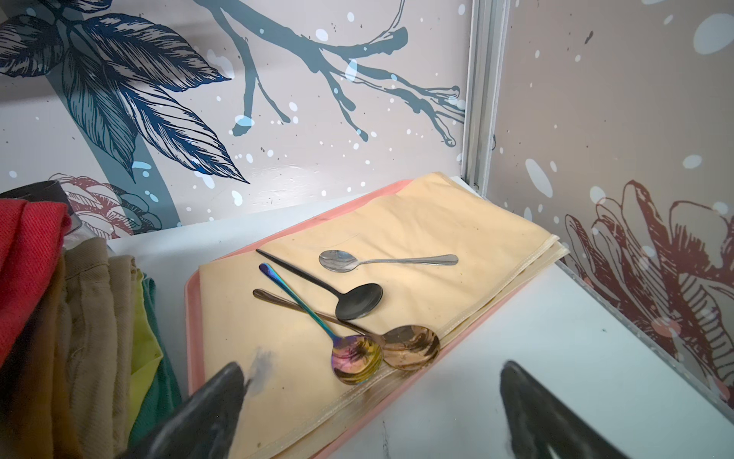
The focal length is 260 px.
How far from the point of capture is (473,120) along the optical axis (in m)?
0.470

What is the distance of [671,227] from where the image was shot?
0.223 m

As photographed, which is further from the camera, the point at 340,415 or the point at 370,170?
the point at 370,170

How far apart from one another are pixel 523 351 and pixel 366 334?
13.1 cm

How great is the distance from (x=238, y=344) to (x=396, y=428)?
0.157m

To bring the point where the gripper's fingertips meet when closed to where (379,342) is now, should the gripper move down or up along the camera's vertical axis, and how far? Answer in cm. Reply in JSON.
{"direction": "down", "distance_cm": 3.8}

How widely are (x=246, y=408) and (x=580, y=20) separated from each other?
18.22 inches

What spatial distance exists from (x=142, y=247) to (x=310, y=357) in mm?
382

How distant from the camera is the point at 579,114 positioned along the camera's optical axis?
0.289 metres

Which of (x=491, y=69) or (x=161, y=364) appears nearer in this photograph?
(x=161, y=364)

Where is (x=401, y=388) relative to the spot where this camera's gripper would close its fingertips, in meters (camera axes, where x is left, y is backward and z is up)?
(-0.023, -0.092, -0.059)

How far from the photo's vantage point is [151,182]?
0.463 metres

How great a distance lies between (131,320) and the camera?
208mm

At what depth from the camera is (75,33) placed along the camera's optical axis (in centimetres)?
36.3

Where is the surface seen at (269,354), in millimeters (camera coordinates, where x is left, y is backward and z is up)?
(89, -230, -106)

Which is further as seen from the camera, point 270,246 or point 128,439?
point 270,246

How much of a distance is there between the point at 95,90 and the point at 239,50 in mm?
228

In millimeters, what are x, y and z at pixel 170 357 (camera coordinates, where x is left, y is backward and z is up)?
(188, -243, -115)

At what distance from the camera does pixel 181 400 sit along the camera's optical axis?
0.207 m

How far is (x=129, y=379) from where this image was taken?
17.6cm

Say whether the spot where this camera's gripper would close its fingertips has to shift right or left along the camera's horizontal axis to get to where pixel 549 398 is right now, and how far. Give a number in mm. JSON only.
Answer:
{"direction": "right", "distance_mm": 52}

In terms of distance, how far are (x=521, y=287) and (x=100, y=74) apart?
2.077ft

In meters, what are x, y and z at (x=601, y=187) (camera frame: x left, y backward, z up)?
(-0.253, -0.278, 0.040)

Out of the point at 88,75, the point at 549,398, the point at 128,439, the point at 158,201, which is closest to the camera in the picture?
the point at 549,398

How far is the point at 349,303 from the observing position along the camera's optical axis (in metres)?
0.257

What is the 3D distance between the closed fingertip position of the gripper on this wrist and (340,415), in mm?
117

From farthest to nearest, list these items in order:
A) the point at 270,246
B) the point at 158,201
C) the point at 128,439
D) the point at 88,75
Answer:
the point at 158,201 > the point at 88,75 > the point at 270,246 > the point at 128,439
